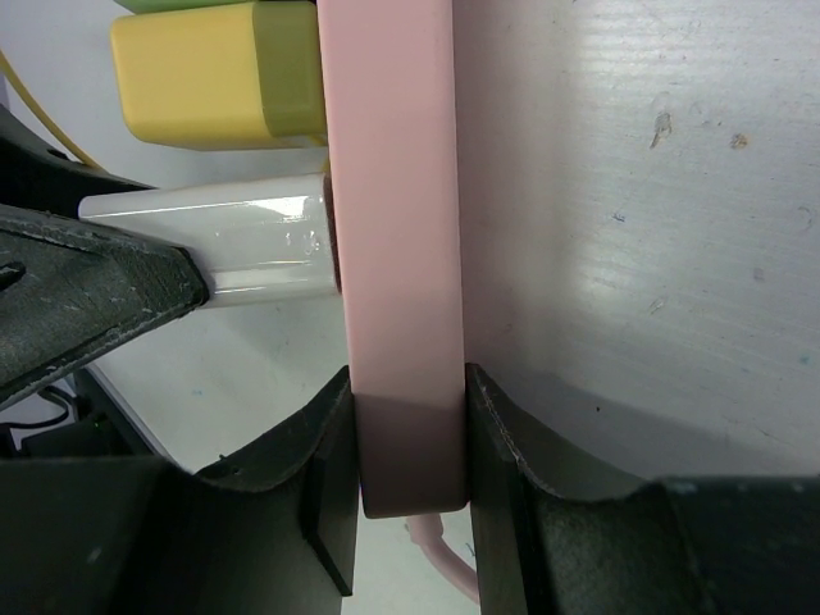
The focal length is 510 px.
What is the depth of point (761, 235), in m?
0.095
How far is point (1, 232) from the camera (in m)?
0.102
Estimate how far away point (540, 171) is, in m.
0.123
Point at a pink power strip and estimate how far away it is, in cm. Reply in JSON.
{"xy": [391, 231], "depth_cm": 10.8}
